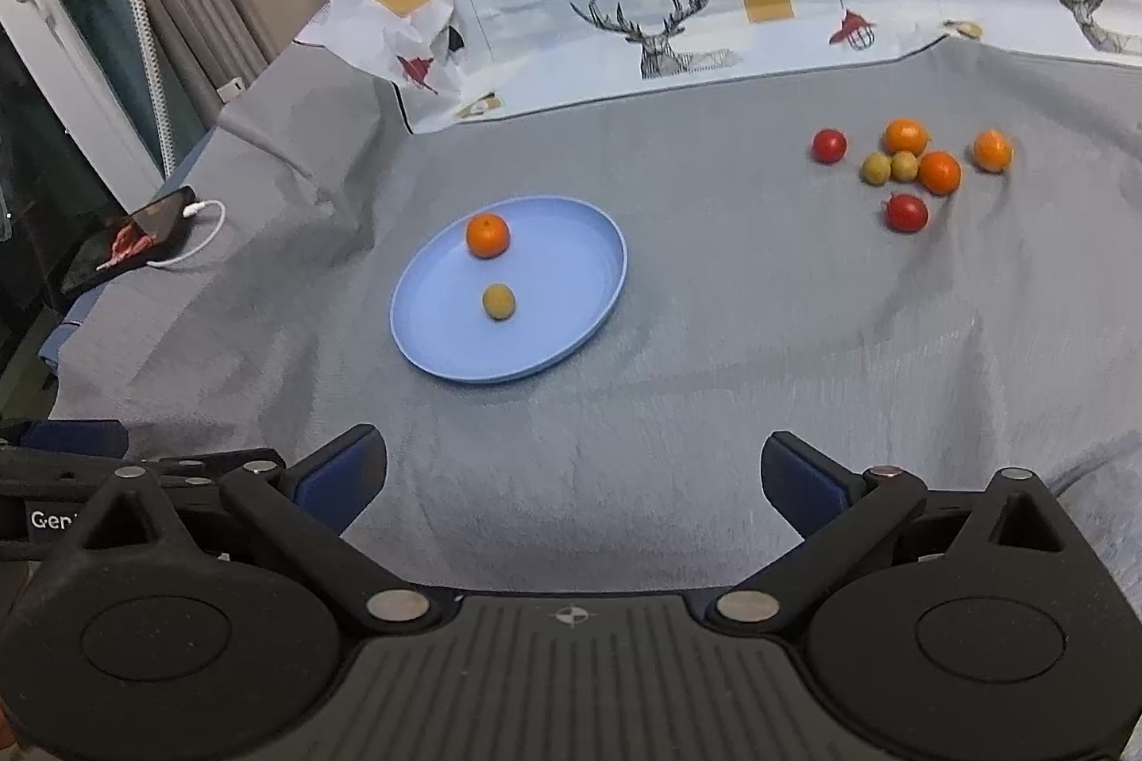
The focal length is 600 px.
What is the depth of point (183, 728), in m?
0.032
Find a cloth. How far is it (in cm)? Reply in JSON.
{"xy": [738, 317], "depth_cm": 40.5}
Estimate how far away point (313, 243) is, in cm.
50.0
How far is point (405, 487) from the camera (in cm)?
38.5
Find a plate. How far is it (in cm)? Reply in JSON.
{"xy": [580, 317], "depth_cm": 43.8}
